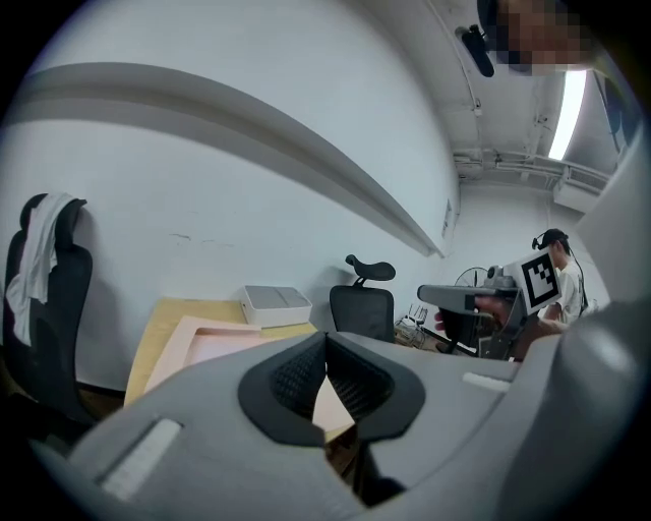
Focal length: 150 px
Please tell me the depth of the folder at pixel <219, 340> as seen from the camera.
15.1in
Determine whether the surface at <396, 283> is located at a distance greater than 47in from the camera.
Yes
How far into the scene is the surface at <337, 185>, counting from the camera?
32.5in
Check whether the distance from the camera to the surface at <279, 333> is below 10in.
No
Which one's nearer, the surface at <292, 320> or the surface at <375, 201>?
The surface at <292, 320>
